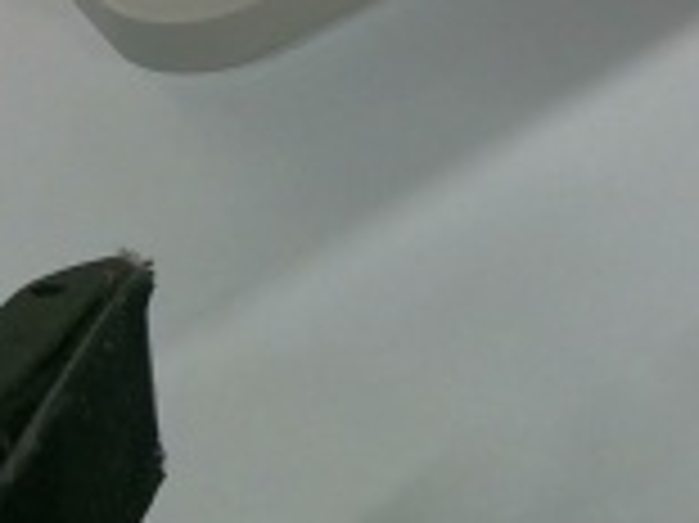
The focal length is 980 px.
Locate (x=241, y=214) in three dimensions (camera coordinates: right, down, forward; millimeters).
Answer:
(-18, -8, 169)

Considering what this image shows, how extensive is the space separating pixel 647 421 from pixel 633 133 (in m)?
0.058

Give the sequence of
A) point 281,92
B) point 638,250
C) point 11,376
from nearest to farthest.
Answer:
1. point 11,376
2. point 638,250
3. point 281,92

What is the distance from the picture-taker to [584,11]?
0.191 metres

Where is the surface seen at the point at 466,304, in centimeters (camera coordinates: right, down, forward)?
(1.8, 0.7, 15.2)

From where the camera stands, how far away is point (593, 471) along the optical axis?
131 mm

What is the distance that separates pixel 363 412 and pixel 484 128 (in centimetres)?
6.0

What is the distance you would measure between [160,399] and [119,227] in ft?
0.119

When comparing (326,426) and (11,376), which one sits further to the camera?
(326,426)

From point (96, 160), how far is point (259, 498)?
0.076m

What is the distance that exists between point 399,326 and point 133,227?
0.051 metres

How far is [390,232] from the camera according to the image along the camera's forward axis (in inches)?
6.40

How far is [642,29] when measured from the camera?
0.186m

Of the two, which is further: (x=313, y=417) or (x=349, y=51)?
(x=349, y=51)

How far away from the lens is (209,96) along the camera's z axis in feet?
0.620

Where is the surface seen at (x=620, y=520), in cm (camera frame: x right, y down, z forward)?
(3.6, 3.4, 12.7)

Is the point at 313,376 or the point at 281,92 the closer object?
the point at 313,376

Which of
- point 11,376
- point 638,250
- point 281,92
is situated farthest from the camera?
point 281,92

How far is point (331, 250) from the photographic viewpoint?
161 mm

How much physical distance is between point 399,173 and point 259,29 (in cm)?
4.4

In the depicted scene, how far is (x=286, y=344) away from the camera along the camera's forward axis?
0.496ft

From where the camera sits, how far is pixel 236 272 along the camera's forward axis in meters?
0.161

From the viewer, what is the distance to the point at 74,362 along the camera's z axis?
82 mm
